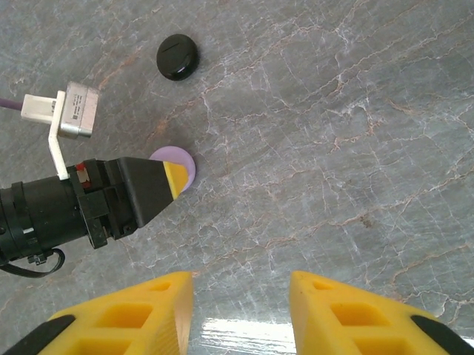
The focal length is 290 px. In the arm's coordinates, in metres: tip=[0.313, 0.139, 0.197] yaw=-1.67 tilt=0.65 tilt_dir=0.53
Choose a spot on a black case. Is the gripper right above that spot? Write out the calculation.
Black case: at (176, 58)
Where the gripper would land: (323, 226)
Error right in the image ≈ -0.145 m
Error up in the image ≈ 0.173 m
Image right, in the arm's axes = (cos(yaw), sin(yaw)) = (cos(-1.67), sin(-1.67)) = (-0.099, -0.995)
Image up, in the arm's axes = (-sin(yaw), cos(yaw)) = (0.995, -0.099)
Move = error right × image right + error up × image up = -0.145 × (-0.099, -0.995) + 0.173 × (0.995, -0.099) = (0.186, 0.127) m
New position = tip + move = (0.313, 0.139) + (0.186, 0.127) = (0.499, 0.266) m
Distance to move = √(0.186² + 0.127²) = 0.225 m
Lined up (within 0.02 m)? 0.225 ≥ 0.02, so no
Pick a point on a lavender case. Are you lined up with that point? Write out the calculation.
Lavender case: at (183, 162)
Where the gripper would land: (323, 226)
Error right in the image ≈ -0.137 m
Error up in the image ≈ 0.062 m
Image right, in the arm's axes = (cos(yaw), sin(yaw)) = (cos(-1.67), sin(-1.67)) = (-0.099, -0.995)
Image up, in the arm's axes = (-sin(yaw), cos(yaw)) = (0.995, -0.099)
Move = error right × image right + error up × image up = -0.137 × (-0.099, -0.995) + 0.062 × (0.995, -0.099) = (0.075, 0.130) m
New position = tip + move = (0.313, 0.139) + (0.075, 0.130) = (0.388, 0.269) m
Distance to move = √(0.075² + 0.130²) = 0.150 m
Lined up (within 0.02 m)? 0.150 ≥ 0.02, so no
